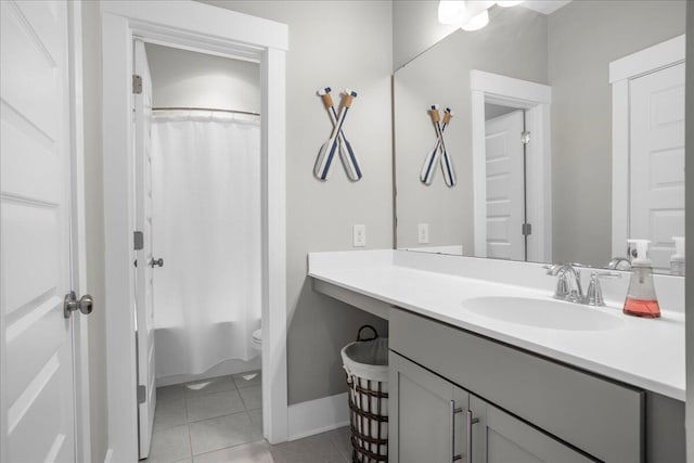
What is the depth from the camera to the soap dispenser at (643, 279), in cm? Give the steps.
Edges: (641, 239), (641, 317)
Real span parallel to the image plane ~ 21.0 cm
Span in the image = 317 - 239 = 78 px
Focal length ~ 380 px
Depth = focal length * real span / span in the image = 380 * 21.0 / 78 = 102.3 cm
